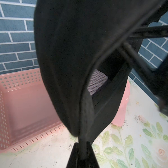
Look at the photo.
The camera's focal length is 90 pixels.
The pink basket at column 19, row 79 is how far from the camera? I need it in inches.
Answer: 15.3 in
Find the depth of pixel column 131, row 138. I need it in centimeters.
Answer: 38.6 cm
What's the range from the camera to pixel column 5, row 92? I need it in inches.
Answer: 15.1 in
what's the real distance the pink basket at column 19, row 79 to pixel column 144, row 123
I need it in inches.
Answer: 23.5 in
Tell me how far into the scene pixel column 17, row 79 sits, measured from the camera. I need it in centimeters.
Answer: 38.5 cm
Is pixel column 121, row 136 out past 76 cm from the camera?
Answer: nope
